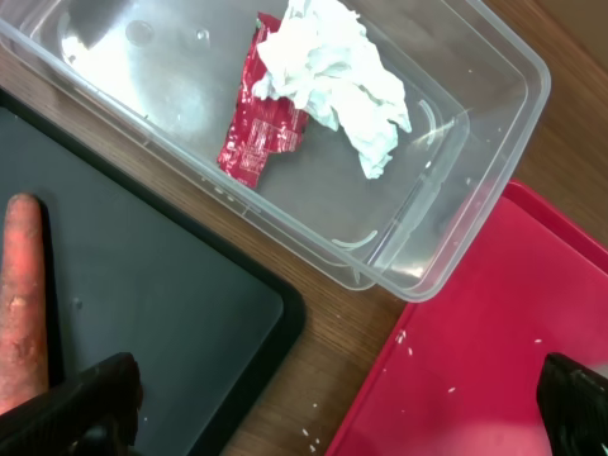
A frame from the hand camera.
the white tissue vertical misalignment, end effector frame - up 4.2 cm
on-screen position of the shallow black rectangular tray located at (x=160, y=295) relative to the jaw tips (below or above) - above
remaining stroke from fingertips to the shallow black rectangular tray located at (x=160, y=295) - 17.2 cm
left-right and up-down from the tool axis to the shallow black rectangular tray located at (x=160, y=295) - left 13.1 cm, down 10.0 cm
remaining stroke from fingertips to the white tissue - 24.3 cm
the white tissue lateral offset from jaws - left 1.2 cm
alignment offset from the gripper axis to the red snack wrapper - left 5.3 cm, up 1.1 cm
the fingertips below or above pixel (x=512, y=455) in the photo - above
